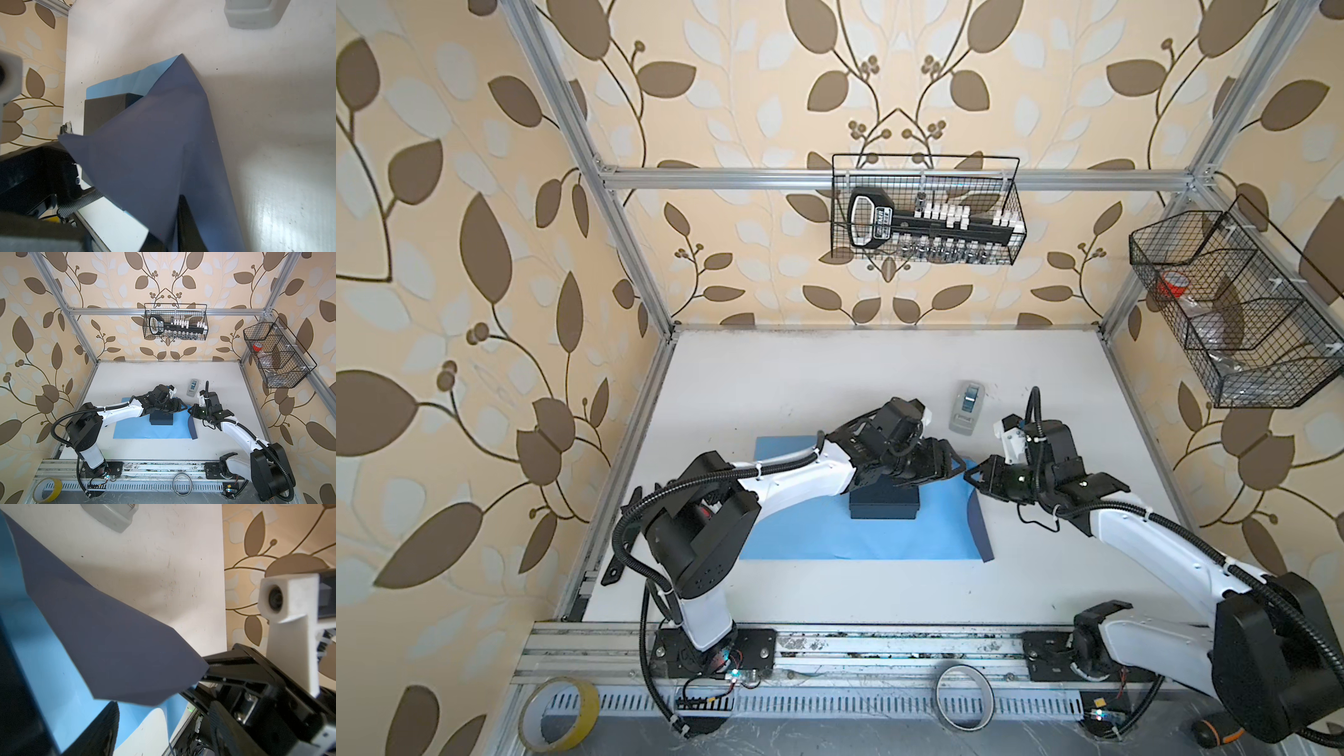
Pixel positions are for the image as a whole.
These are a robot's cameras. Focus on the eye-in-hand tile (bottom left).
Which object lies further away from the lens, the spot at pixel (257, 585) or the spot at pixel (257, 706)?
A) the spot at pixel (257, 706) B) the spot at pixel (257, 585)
B
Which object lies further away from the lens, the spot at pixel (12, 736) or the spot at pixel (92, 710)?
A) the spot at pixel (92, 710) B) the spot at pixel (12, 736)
A
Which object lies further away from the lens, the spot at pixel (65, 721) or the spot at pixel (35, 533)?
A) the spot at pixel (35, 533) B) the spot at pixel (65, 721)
B
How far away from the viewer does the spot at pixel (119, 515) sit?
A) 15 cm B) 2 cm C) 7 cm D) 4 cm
A
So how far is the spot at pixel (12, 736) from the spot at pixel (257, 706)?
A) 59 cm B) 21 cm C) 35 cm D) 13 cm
B
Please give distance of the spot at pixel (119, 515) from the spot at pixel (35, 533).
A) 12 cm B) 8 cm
B
